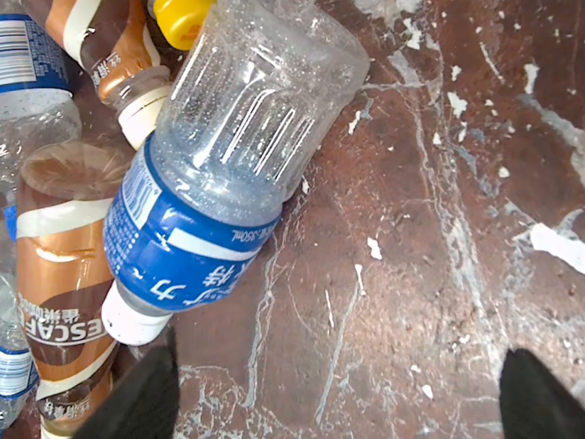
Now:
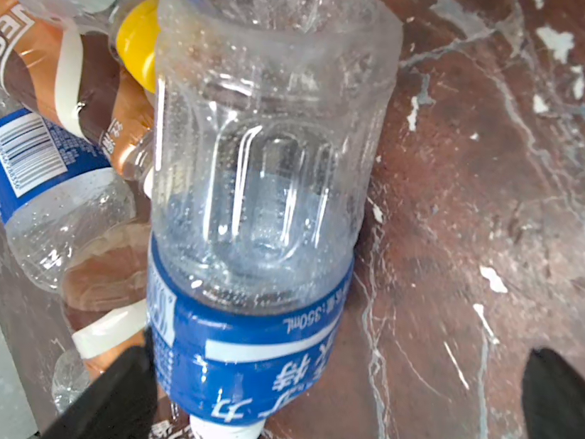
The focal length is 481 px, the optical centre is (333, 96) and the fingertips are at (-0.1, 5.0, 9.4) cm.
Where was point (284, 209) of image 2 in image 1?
[263, 152]
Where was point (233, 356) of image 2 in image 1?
[188, 246]
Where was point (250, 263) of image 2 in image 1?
[227, 182]
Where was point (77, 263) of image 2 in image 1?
[37, 158]
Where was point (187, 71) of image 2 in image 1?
[239, 38]
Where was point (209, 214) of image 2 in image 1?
[217, 136]
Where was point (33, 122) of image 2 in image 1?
[18, 29]
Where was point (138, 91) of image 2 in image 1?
[138, 39]
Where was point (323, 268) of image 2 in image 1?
[269, 203]
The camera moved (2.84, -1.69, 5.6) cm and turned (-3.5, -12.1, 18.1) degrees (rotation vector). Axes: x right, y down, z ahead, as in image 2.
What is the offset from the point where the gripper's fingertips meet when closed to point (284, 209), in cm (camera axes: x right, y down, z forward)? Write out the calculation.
Match in image 1: (263, 152)
Lens distortion: small
Without the rotation = (263, 152) rotated by (3.5, 12.1, -18.1) degrees = (380, 125)
Parallax in x = 380 - 284 = 96 px
Pixels from centre = 380 - 333 = 47 px
Depth = (focal length * move right - pixels from centre * move ahead) / parallax = (481 * 2.84 - 47 * 5.6) / 96 = (1366.04 - 263.2) / 96 = 1102.84 / 96 = 11.5 cm
Right of the camera = (x - centre x) * depth / focal length = (284 - 333) * 11.5 / 481 = -1.2 cm
Down from the camera = (y - centre y) * depth / focal length = (209 - 96) * 11.5 / 481 = 2.7 cm
From the fingertips = (right, down, depth) - fingertips = (-1.2, 2.7, 11.5) - (-0.1, 5.0, 9.4) = (-1.1, -2.3, 2.1) cm
Between the fingers? no
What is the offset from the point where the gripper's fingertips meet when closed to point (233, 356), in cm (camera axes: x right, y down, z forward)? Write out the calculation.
Match in image 1: (188, 246)
Lens distortion: small
Without the rotation = (188, 246) rotated by (3.5, 12.1, -18.1) degrees = (340, 231)
Parallax in y = 231 - 356 = -125 px
Pixels from centre = 231 - 96 = 135 px
Depth = (focal length * move down - pixels from centre * move ahead) / parallax = (481 * (-1.69) - 135 * 5.6) / (-125) = (-812.89 - 756) / (-125) = -1568.89 / (-125) = 12.6 cm
Right of the camera ~ -2.6 cm
Down from the camera ~ 6.4 cm
From the fingertips = (right, down, depth) - fingertips = (-2.6, 6.4, 12.6) - (-0.1, 5.0, 9.4) = (-2.5, 1.4, 3.2) cm
Between the fingers? no
